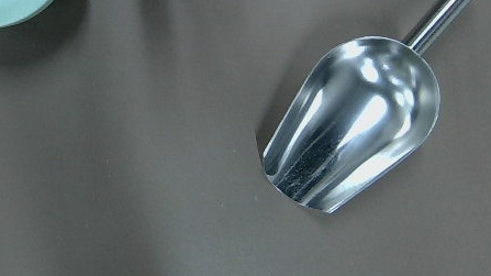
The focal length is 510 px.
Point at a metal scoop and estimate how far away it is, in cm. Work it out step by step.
Location: (364, 109)
Opposite edges: (361, 37), (431, 128)
Size in the image = sqrt((431 - 361)^2 + (128 - 37)^2) = 115 px
Physical size ≈ 8.5 cm
Depth = focal length * physical size / size in the image = 510 * 8.5 / 115 = 37.7 cm
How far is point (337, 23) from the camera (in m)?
0.428
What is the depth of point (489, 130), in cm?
41.8
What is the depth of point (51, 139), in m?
0.424
